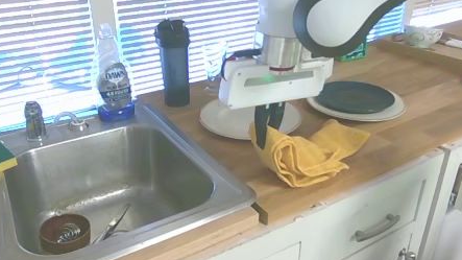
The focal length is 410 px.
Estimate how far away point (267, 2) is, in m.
0.645
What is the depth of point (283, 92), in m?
0.732
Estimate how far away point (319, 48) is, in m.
0.557
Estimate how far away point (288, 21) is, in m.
0.647
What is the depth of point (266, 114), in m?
0.749
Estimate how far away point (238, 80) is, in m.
0.682
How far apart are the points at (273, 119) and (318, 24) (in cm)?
25.7
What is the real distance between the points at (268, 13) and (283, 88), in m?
0.142
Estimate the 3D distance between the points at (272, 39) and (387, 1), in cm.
19.0
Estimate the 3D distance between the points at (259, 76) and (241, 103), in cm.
5.5
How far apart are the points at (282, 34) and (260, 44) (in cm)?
4.1
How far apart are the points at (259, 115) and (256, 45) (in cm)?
13.5
